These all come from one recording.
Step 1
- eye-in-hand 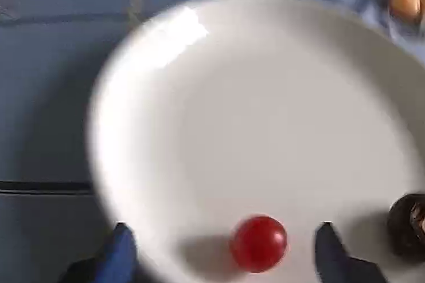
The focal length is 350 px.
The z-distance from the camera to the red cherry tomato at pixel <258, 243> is 6 in.
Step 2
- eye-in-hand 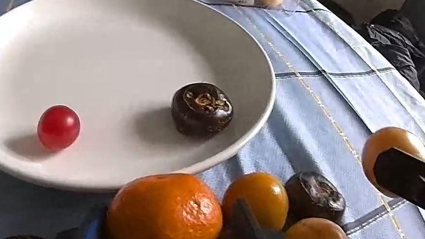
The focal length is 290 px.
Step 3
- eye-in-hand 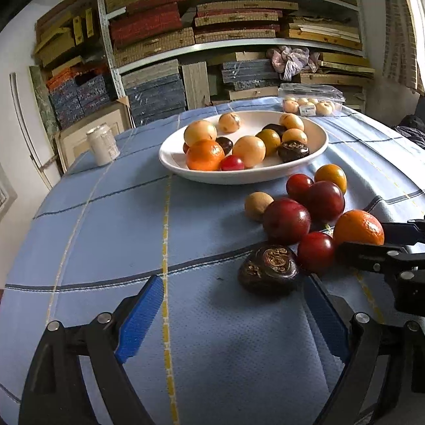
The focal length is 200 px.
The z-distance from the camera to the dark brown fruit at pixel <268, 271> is 5 in.
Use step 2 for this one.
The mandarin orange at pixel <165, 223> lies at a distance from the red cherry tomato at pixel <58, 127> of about 4 in.
